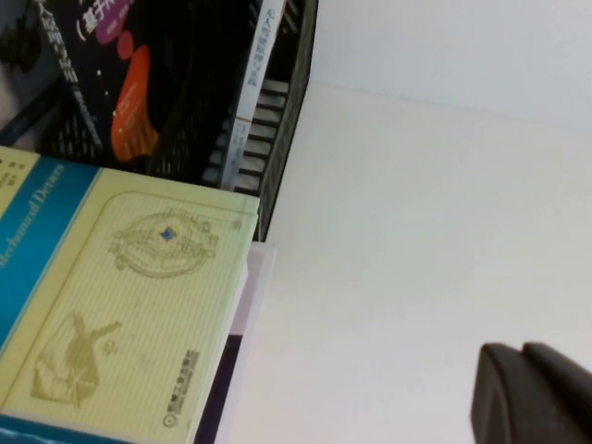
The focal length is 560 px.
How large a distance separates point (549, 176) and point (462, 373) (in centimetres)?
24.3

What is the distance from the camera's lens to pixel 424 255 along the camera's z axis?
19.44 inches

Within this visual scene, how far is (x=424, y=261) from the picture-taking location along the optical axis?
1.610 feet

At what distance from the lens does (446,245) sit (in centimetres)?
50.2

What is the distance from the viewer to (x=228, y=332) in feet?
1.19

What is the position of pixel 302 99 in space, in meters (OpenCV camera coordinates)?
(0.009, -0.140, 0.583)

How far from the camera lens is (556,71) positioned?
0.55m

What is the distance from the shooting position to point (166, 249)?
1.157 ft

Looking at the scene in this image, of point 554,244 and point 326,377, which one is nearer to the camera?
point 326,377

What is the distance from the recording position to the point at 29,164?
1.267ft

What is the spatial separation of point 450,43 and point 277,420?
0.39 m

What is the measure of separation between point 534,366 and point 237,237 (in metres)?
0.27

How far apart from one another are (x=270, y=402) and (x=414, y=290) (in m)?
0.15

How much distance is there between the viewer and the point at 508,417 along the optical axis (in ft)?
0.30

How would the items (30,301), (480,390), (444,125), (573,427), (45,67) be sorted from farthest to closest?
(444,125), (45,67), (30,301), (480,390), (573,427)

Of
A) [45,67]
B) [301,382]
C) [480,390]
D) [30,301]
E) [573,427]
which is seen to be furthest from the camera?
[45,67]

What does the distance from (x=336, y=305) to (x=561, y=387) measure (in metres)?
0.36

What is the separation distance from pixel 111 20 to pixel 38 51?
0.391ft

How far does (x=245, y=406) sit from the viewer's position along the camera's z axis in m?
0.40

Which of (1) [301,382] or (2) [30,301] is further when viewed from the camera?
(1) [301,382]

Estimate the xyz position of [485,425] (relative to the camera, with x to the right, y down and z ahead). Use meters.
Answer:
(0.037, 0.037, 0.110)

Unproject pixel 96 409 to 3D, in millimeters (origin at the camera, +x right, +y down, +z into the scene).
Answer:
(-102, 91, 293)

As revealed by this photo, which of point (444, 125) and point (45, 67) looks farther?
point (444, 125)
